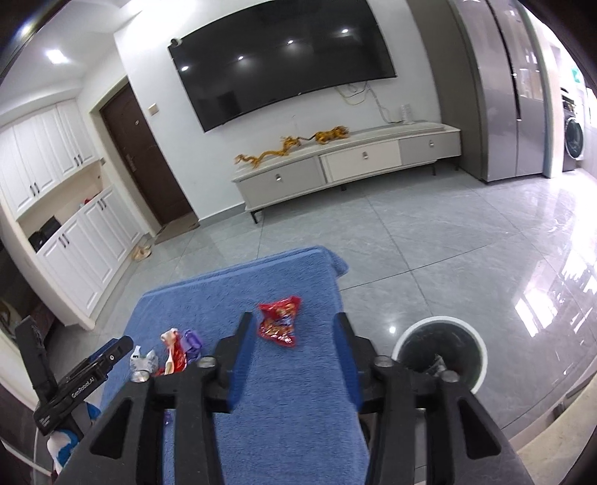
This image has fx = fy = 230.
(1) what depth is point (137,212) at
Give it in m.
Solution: roughly 2.35 m
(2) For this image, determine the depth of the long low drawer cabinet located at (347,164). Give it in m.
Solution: roughly 1.48 m
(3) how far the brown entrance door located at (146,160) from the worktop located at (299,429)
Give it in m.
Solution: roughly 2.97 m
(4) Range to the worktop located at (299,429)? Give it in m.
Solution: roughly 0.24 m
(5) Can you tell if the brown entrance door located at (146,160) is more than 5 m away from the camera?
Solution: no
